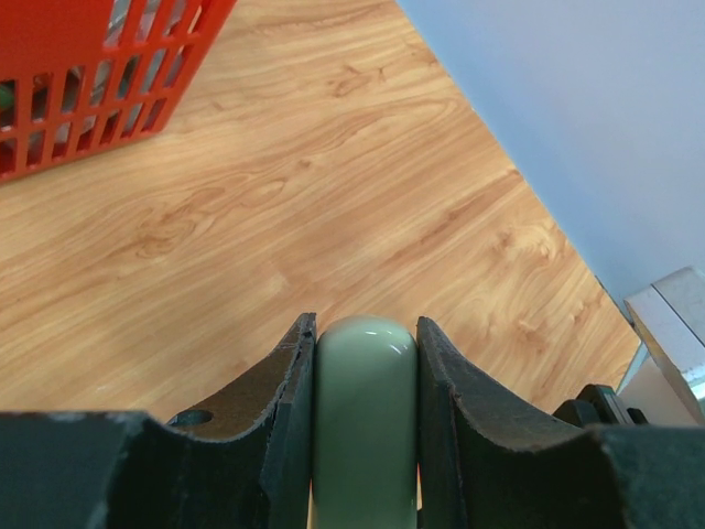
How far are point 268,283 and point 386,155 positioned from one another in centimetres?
19.0

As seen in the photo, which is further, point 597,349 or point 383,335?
point 597,349

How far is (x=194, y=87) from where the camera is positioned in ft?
1.28

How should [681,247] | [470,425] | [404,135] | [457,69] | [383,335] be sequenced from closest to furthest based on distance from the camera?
[470,425]
[383,335]
[404,135]
[681,247]
[457,69]

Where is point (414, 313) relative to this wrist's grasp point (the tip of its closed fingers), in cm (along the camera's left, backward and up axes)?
(-4.9, -26.1, -2.4)

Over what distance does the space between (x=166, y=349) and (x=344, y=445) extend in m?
0.22

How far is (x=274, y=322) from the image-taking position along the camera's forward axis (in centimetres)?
34.5

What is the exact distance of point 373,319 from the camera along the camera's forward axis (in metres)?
0.12

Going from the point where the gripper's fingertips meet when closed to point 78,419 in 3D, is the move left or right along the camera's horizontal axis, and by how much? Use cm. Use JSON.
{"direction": "left", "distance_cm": 2.5}

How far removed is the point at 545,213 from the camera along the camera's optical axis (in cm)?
56.1

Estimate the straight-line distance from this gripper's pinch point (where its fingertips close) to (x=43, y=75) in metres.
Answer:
0.20

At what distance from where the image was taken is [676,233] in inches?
21.23

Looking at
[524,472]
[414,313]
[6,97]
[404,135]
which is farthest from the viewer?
[404,135]

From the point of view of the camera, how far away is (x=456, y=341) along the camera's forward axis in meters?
0.42

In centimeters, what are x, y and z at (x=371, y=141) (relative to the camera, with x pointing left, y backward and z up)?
(-1.9, -46.5, 12.0)

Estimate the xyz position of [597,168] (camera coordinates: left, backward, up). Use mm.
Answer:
(-299, -566, 118)

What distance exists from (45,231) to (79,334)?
0.07 metres

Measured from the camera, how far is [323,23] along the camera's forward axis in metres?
0.50

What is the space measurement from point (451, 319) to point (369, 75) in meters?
0.27

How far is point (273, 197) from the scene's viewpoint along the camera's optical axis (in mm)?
386

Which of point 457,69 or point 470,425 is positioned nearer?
point 470,425

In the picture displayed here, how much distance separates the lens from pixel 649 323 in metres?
0.14

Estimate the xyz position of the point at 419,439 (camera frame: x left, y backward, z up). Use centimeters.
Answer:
(-1.6, -11.3, -4.2)

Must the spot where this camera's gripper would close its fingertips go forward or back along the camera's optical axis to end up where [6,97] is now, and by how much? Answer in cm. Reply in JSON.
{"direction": "forward", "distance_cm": 7.4}

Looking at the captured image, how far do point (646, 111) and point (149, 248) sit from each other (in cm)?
51.7

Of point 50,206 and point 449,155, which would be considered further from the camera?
point 449,155

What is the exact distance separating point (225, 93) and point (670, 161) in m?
0.47
